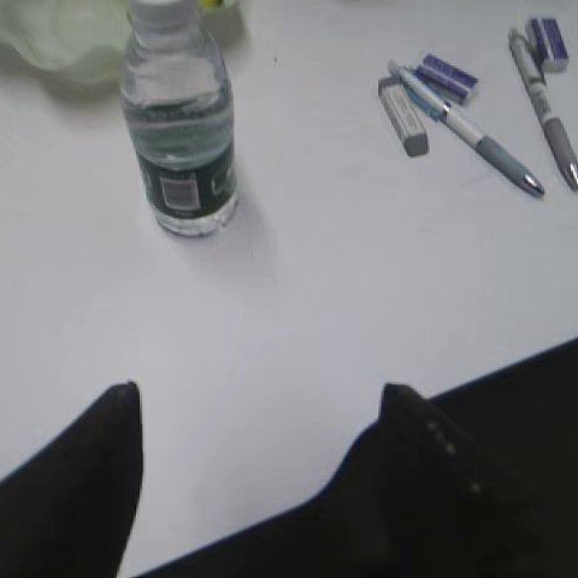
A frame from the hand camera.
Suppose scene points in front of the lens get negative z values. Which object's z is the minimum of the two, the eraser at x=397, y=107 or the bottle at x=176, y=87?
The eraser.

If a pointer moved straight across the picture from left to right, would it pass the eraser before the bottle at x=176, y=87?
No.

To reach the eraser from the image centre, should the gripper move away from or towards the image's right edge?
Towards.

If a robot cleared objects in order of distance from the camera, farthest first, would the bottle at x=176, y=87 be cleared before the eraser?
No.

